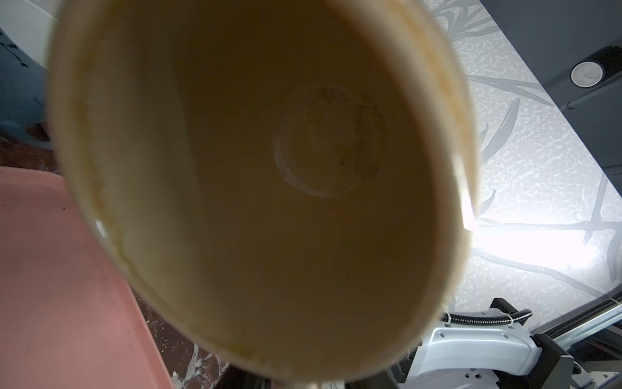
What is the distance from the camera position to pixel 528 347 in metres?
0.278

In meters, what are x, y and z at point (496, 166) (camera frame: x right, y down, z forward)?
(0.548, -0.074, 0.638)

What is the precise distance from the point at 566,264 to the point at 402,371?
688 mm

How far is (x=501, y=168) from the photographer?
63.6cm

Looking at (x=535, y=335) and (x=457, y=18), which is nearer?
(x=535, y=335)

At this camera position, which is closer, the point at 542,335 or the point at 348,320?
the point at 348,320

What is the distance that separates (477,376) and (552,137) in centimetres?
66.9

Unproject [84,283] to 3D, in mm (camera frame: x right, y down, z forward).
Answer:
(-228, 84, 219)

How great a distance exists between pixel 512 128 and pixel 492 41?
0.258m

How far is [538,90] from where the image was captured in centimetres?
63.2

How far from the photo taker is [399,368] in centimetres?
25.2

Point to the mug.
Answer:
[269,169]

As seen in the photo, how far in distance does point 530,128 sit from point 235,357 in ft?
2.950

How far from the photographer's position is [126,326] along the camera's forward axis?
0.235 m

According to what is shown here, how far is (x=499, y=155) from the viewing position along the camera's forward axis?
63.9 cm

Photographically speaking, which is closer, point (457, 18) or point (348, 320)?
point (348, 320)

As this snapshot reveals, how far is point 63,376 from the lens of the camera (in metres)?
0.176

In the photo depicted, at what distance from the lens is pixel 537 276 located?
0.607m
